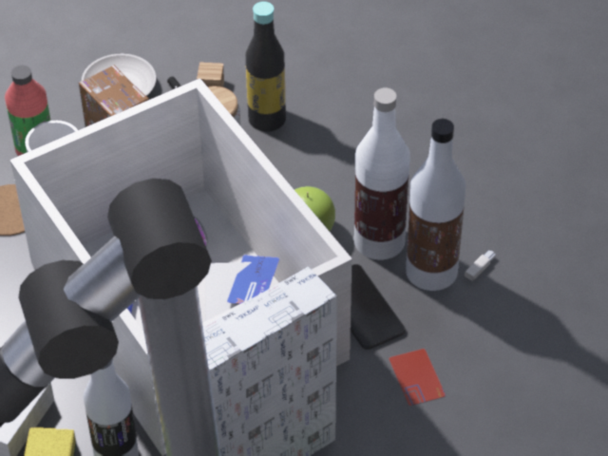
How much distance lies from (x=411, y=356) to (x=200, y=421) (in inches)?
23.77

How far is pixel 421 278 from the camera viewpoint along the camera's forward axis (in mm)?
2435

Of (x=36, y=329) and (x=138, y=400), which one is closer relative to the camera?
(x=36, y=329)

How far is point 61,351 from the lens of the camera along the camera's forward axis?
63.89 inches

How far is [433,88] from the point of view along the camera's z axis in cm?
272.2

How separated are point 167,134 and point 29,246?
10.16 inches

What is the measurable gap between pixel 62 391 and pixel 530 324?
668mm

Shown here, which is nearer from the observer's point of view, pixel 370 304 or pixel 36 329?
pixel 36 329

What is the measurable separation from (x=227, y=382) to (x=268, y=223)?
0.422m

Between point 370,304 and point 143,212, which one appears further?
point 370,304

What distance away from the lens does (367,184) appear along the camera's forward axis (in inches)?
93.49

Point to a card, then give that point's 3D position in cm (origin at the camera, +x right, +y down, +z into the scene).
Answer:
[253,278], at (-7.1, 7.1, 235.3)

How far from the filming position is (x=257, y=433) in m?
2.138

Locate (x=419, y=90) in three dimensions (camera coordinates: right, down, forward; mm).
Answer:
(186, -221, 2720)

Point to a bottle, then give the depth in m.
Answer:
(25,106), 2.537 m

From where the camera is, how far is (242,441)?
2127mm

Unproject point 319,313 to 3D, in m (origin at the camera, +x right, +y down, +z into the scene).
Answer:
(0.019, 0.104, 2.046)

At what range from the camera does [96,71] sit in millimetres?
2735

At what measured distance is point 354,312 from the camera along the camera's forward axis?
95.01 inches
